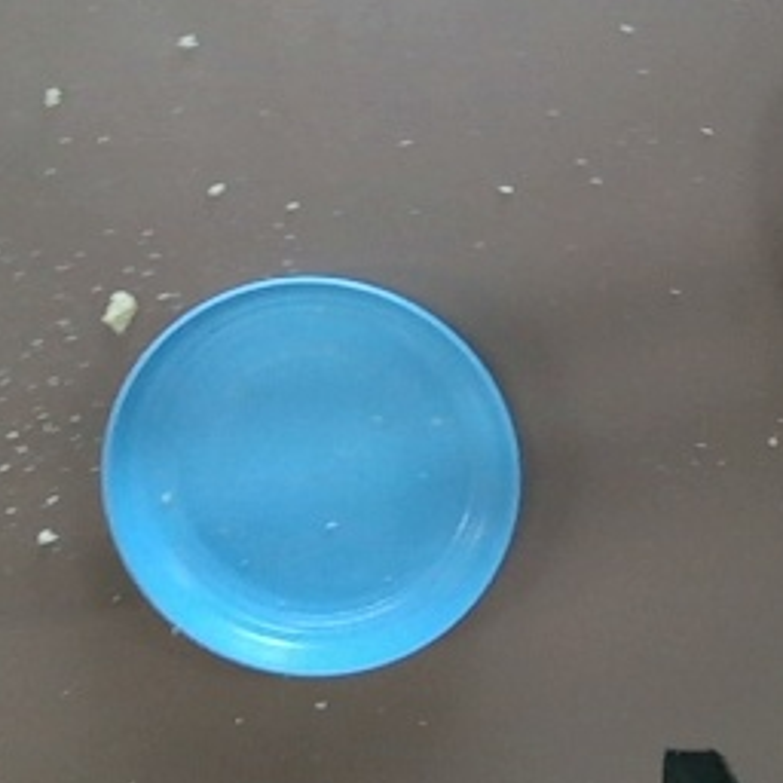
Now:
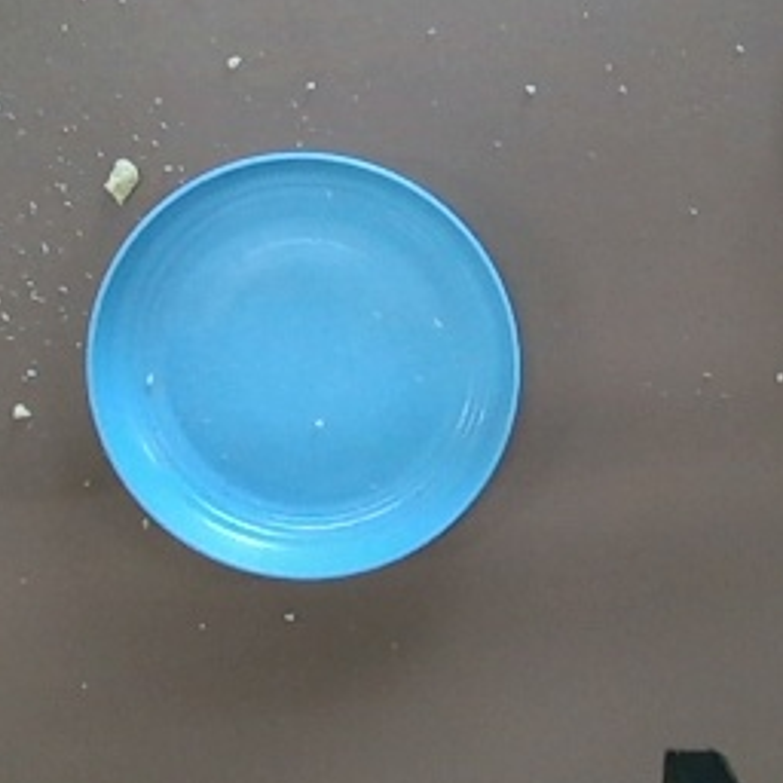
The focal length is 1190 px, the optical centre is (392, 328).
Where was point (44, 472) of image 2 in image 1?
[74, 590]
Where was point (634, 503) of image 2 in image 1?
[641, 572]
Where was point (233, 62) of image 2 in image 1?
[216, 190]
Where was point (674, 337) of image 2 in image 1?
[666, 413]
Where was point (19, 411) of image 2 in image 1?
[45, 536]
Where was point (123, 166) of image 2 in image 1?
[121, 298]
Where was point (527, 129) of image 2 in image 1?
[506, 228]
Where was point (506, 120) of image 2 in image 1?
[485, 221]
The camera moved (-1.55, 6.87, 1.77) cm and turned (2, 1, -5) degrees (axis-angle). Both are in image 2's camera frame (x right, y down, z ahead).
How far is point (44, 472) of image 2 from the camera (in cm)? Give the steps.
In image 1: (74, 590)
Lens distortion: small
Without the rotation = (74, 590) rotated by (-2, -1, 5) degrees = (25, 605)
Shift in y = 605 - 472 = 133 px
Pixels from centre = 605 - 328 = 277 px
Depth = (focal length * move down - pixels from centre * move ahead) / shift = (1190 * 6.87 - 277 * 1.77) / 133 = (8175.3 - 490.29) / 133 = 7685.01 / 133 = 57.8 cm
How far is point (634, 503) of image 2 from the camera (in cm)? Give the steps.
In image 1: (641, 572)
Lens distortion: small
Without the rotation = (641, 572) rotated by (-2, -1, 5) degrees = (597, 635)
Shift in y = 635 - 503 = 132 px
Pixels from centre = 635 - 328 = 307 px
Depth = (focal length * move down - pixels from centre * move ahead) / shift = (1190 * 6.87 - 307 * 1.77) / 132 = (8175.3 - 543.39) / 132 = 7631.91 / 132 = 57.8 cm
